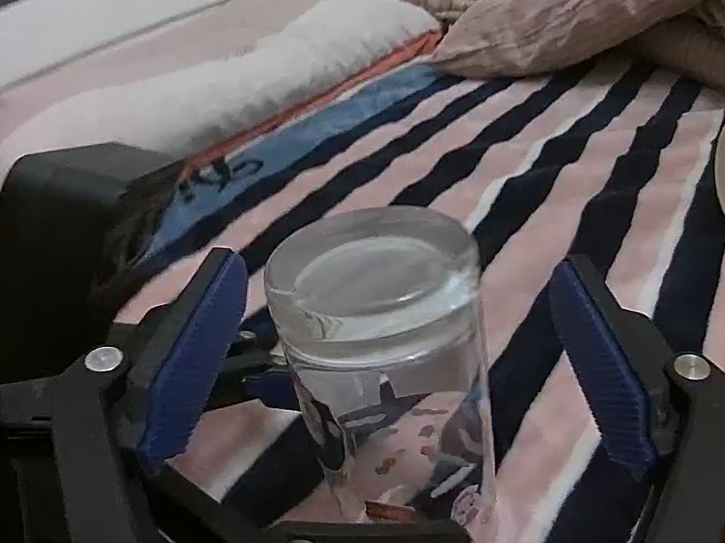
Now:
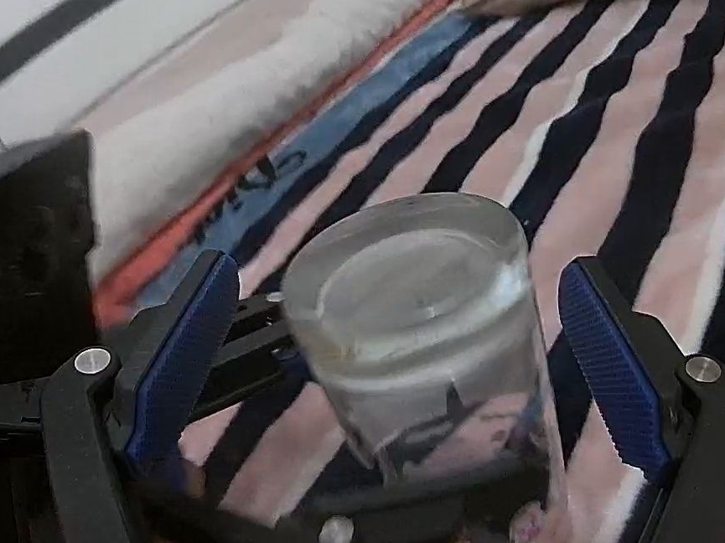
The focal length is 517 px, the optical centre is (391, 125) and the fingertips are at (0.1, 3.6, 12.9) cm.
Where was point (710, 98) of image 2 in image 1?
[653, 183]
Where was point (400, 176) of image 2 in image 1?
[357, 199]
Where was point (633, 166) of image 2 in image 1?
[577, 228]
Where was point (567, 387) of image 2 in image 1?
[503, 401]
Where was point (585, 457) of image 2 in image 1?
[515, 462]
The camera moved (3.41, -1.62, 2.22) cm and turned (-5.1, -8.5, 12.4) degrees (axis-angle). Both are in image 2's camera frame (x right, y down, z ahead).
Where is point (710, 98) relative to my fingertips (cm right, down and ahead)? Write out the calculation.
In image 1: (653, 183)
Lens distortion: too large to triangulate
Depth ≈ 28.4 cm
Right of the camera ≈ 20.3 cm
Down from the camera ≈ -1.7 cm
Offset = (right, down, depth) − fingertips = (20.3, -1.7, 28.4) − (0.1, 3.6, 12.9) = (20.2, -5.3, 15.5) cm
Between the fingers? no
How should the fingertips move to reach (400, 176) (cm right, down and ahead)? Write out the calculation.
In image 1: (357, 199)
Lens distortion: small
Without the rotation = (357, 199) rotated by (5.1, 8.5, -12.4) degrees = (445, 150)
Disparity in x = 445 − 400 = 45 px
Pixels from centre = 445 − 391 = 54 px
Depth = (focal length × move right − pixels from centre × move ahead) / disparity = (517 × 3.41 − 54 × 2.22) / 45 = (1762.97 − 119.88) / 45 = 1643.09 / 45 = 36.5 cm
Right of the camera = (x − centre x) × depth / focal length = (400 − 391) × 36.5 / 517 = 0.6 cm
Down from the camera = (y − centre y) × depth / focal length = (176 − 125) × 36.5 / 517 = 3.6 cm
Offset = (right, down, depth) − fingertips = (0.6, 3.6, 36.5) − (0.1, 3.6, 12.9) = (0.5, 0.0, 23.6) cm
Between the fingers? no
